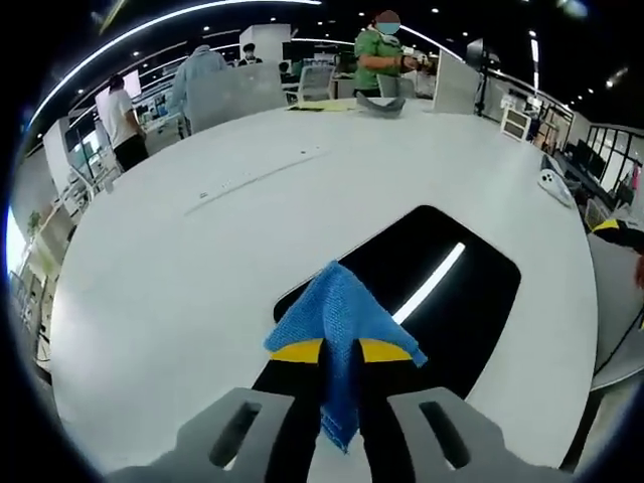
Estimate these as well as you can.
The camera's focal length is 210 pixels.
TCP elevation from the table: 3.3 centimetres.
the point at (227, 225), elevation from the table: 0.0 centimetres.
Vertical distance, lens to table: 15.9 centimetres.
